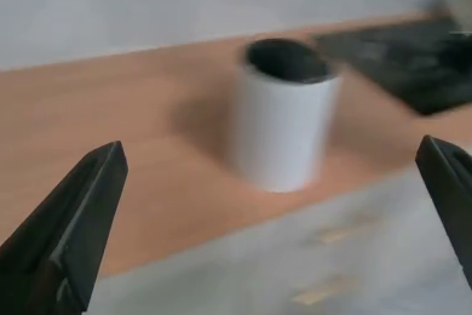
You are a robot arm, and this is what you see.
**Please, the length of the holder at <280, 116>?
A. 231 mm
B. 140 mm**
A. 231 mm

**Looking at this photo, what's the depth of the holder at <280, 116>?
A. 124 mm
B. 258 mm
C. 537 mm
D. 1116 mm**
C. 537 mm

